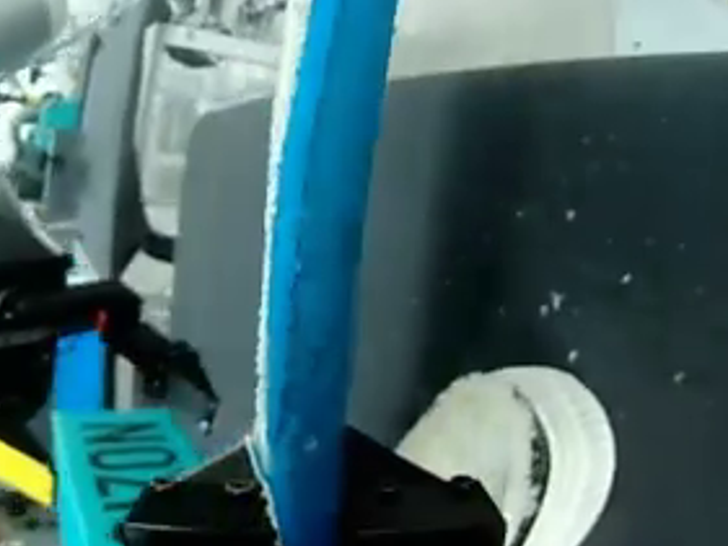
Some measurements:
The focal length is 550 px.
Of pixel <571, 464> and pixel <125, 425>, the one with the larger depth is pixel <125, 425>.
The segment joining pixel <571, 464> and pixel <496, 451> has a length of 3 cm.
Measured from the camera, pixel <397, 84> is 32 cm away.
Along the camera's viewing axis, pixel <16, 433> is 17 cm out.
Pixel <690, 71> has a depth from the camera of 17 cm.
